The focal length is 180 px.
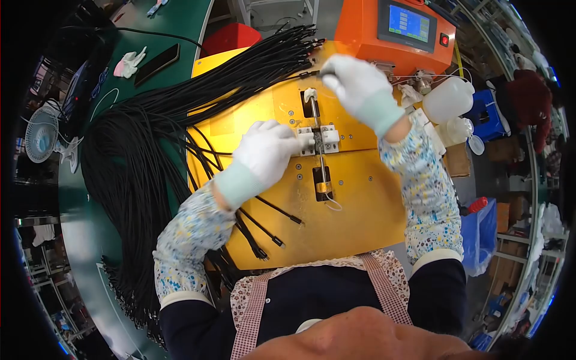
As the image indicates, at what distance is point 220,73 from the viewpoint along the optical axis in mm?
302

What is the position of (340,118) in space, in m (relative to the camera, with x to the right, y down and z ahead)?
(0.088, -0.123, 0.324)

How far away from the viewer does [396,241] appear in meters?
0.34

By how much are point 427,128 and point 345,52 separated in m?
0.24

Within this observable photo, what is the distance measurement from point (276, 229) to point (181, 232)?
0.16 m

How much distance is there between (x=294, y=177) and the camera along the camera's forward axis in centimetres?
32.1

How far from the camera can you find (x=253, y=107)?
1.066ft

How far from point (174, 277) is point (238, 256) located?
13.3 cm

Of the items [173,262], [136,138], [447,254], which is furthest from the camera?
[136,138]

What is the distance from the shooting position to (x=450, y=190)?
204 mm

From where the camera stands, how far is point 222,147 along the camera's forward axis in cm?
32.1

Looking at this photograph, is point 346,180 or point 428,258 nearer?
point 428,258

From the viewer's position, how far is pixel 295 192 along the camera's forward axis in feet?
1.05

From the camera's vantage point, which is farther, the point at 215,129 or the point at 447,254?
the point at 215,129

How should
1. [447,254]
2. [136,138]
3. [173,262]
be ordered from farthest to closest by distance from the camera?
[136,138], [173,262], [447,254]

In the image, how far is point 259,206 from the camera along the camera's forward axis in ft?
1.04

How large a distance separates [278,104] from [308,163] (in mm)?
129

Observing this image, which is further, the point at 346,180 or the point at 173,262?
the point at 346,180

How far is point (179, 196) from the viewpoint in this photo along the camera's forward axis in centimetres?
31.7

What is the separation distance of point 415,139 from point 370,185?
0.15 metres

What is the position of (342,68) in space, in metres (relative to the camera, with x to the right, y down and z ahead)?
(0.059, -0.142, 0.188)

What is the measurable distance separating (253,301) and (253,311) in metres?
0.02

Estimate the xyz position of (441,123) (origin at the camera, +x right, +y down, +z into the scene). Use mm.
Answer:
(346, -143, 310)
